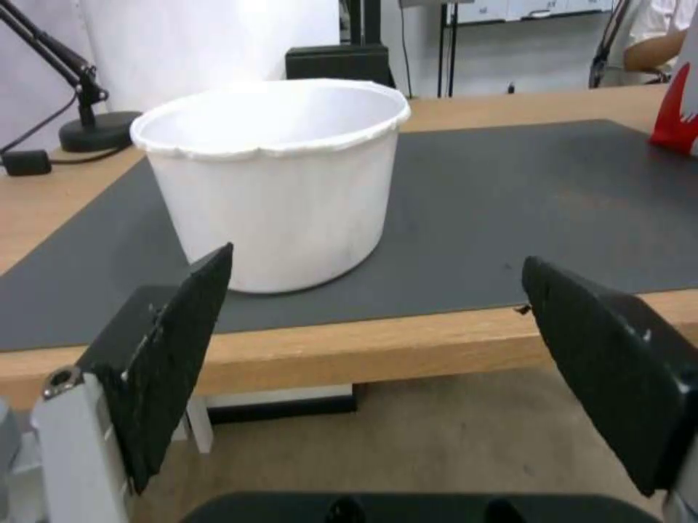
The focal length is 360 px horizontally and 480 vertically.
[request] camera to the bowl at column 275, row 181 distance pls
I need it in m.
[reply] Approximately 0.225 metres.
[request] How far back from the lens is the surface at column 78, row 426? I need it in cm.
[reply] Approximately 6.4 centimetres.
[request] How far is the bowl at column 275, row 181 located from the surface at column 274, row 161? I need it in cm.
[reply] About 1.0 centimetres apart.
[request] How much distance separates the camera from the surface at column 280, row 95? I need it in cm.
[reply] 39.7 centimetres, roughly.
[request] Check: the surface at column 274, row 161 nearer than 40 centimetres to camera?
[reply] Yes.
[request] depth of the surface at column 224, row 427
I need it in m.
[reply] Its depth is about 1.174 metres.
